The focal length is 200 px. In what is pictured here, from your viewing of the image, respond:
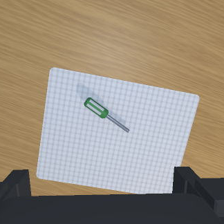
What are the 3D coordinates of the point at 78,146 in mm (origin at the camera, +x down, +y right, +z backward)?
(61, -60, -347)

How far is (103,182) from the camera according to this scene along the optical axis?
0.362 metres

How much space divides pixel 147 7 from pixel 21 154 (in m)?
0.321

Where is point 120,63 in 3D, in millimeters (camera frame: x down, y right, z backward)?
(-80, 14, -328)

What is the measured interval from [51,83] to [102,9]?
0.460 feet

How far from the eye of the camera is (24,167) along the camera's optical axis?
1.138ft

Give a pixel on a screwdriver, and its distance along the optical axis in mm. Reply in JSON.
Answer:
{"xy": [102, 112], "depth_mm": 321}

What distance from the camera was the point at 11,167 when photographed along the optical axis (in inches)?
13.59

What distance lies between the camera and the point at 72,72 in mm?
325

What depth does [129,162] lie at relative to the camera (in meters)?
0.359

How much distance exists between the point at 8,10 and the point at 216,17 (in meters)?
0.327

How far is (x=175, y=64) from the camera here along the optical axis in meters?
0.335

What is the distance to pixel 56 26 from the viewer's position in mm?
311

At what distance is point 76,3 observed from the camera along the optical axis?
0.308 m

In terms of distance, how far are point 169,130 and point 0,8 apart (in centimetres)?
33.8
